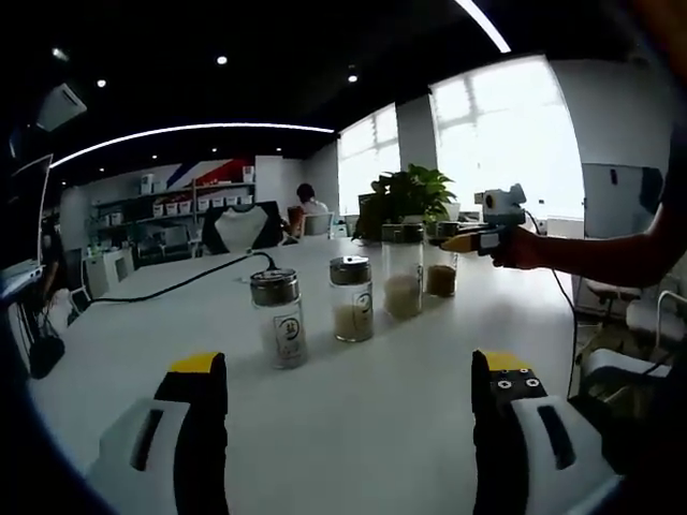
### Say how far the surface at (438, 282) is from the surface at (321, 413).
Around 0.28 m.

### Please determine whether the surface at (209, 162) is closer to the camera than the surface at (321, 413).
nope

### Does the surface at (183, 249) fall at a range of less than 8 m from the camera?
yep

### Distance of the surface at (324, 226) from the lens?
Roughly 2.69 m.

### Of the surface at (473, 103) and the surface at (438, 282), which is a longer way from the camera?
The surface at (473, 103) sits farther back.

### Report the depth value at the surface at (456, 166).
About 2.29 m from the camera.

